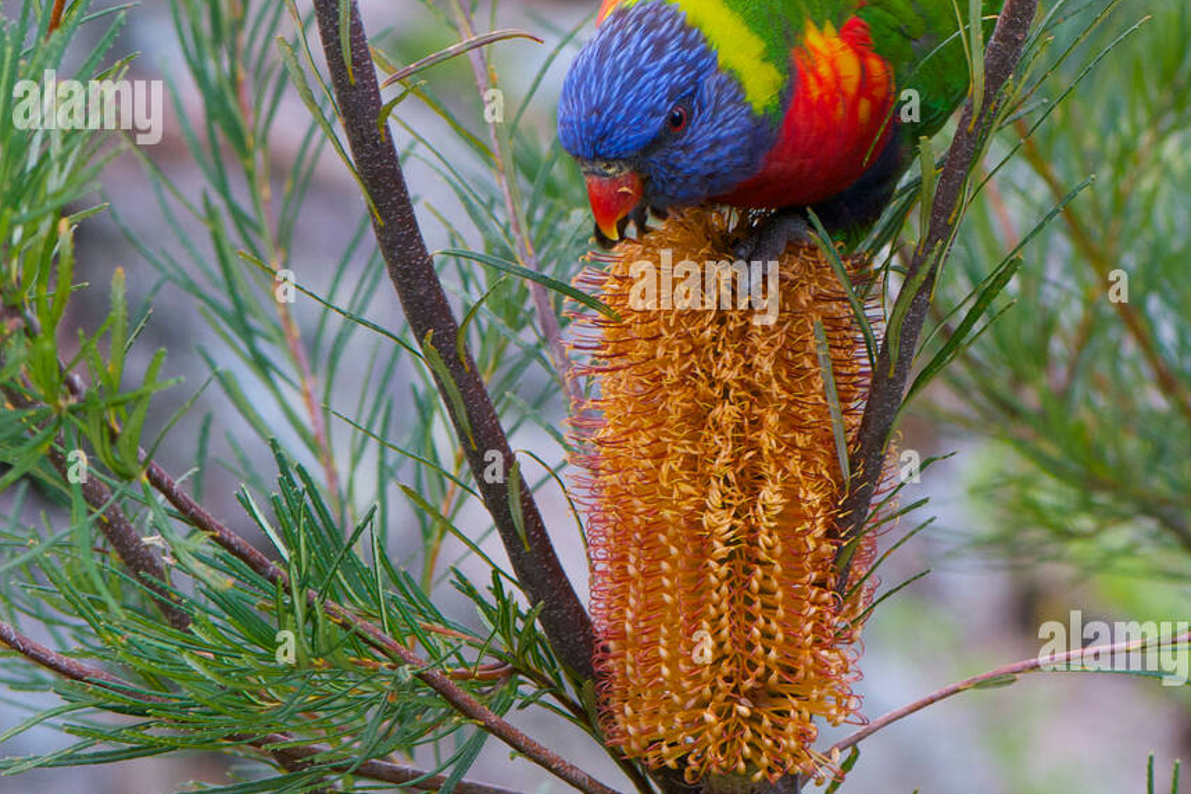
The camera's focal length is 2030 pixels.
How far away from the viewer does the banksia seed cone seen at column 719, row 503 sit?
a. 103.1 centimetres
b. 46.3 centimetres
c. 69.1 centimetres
b
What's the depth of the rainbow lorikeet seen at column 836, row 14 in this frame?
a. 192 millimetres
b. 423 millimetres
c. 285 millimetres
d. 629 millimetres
d
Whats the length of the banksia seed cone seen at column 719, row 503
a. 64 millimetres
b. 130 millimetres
b
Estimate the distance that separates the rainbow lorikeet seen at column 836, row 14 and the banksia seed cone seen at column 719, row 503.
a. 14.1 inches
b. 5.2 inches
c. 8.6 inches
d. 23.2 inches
c
